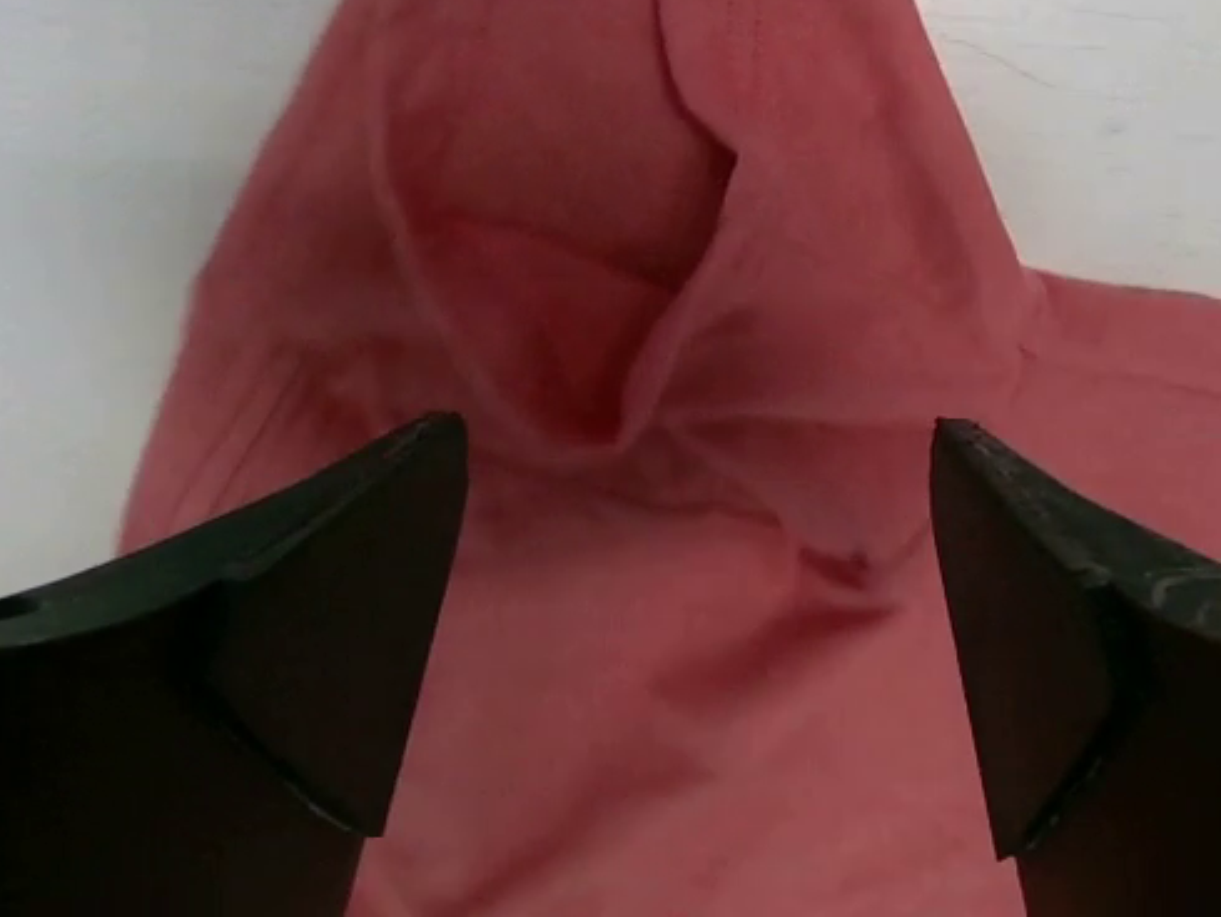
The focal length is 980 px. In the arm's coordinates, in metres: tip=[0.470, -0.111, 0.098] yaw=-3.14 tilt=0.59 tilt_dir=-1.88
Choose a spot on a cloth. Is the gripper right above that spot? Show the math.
Cloth: pixel (616, 183)
Spot straight below the gripper: (641, 299)
Gap right in the picture ≈ -0.005 m
Gap up in the picture ≈ 0.027 m
Picture right, in the arm's axes = (cos(yaw), sin(yaw)) = (cos(-3.14), sin(-3.14)) = (-1.000, -0.002)
Picture up, in the arm's axes = (-sin(yaw), cos(yaw)) = (0.002, -1.000)
Move = gap right × picture right + gap up × picture up = -0.005 × (-1.000, -0.002) + 0.027 × (0.002, -1.000) = (0.005, -0.027) m
Goal = tip + move = (0.470, -0.111) + (0.005, -0.027) = (0.475, -0.138) m
Distance to move = √(0.005² + (-0.027)²) = 0.027 m
Lined up (within 0.02 m)? 0.027 ≥ 0.02, so no
